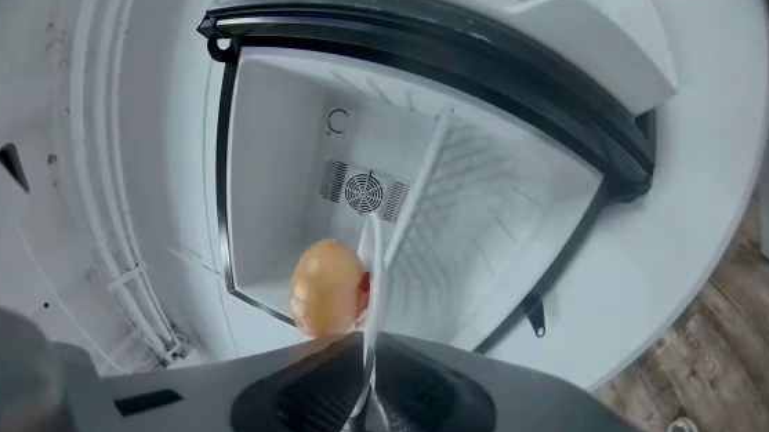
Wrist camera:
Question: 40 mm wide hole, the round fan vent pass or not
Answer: no

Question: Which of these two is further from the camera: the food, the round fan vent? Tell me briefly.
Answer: The round fan vent.

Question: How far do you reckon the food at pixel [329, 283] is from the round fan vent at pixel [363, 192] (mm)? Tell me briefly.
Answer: Looks like 303 mm.

